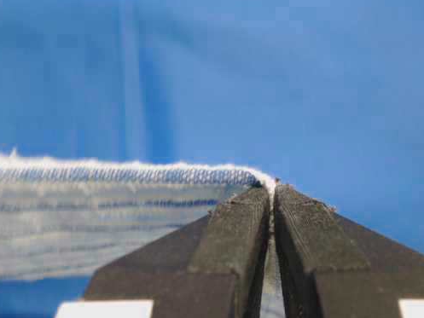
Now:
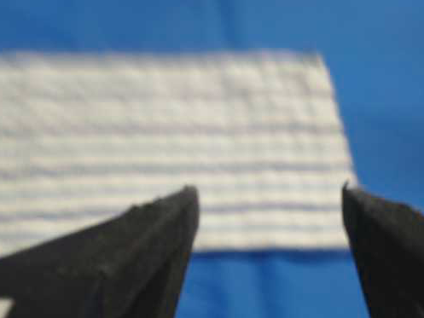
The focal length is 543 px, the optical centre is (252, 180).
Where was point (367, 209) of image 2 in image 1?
on the gripper
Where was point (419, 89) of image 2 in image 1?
[371, 179]
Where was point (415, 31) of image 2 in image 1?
[366, 107]
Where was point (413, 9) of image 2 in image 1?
[363, 80]
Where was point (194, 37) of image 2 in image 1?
[116, 139]
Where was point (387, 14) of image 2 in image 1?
[335, 90]
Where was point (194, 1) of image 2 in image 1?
[115, 94]
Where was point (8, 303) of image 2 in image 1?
on the gripper
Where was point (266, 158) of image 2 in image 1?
hidden
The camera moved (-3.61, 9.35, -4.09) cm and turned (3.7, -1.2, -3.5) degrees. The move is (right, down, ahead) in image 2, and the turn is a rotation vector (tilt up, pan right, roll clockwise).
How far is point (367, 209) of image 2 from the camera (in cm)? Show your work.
Same point in image 1: it moves with the camera, so can't triangulate
Depth by eye ≈ 13.1 cm
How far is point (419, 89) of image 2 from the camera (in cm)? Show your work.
Same point in image 1: (371, 179)
Lens distortion: small
With the camera's turn undone = (371, 179) rotated by (-3.7, 1.2, 3.5) degrees = (382, 222)
Shift in y = 222 - 89 = 133 px
Pixels from centre = 222 - 180 = 42 px
Depth = (focal length * move down - pixels from centre * move ahead) / shift = (543 * 9.35 - 42 * (-4.09)) / 133 = (5077.05 - (-171.78)) / 133 = 5248.83 / 133 = 39.5 cm
